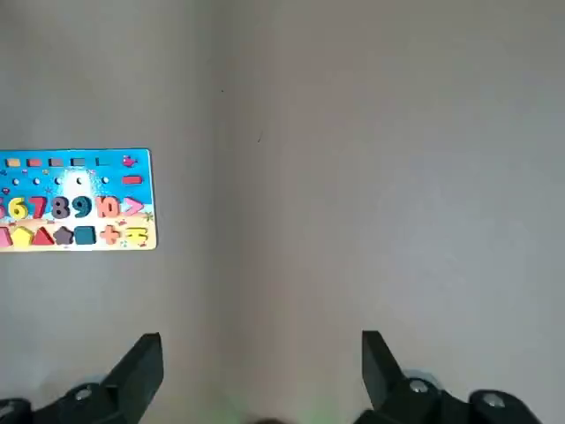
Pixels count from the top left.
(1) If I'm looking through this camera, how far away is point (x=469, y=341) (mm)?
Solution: About 646 mm
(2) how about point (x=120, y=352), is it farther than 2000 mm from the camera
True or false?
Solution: False
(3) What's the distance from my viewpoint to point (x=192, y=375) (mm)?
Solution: About 662 mm
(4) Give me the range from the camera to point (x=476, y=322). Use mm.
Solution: About 640 mm
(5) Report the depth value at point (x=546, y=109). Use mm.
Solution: About 574 mm
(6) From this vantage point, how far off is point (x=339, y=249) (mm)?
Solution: About 618 mm
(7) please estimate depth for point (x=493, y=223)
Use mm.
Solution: About 608 mm
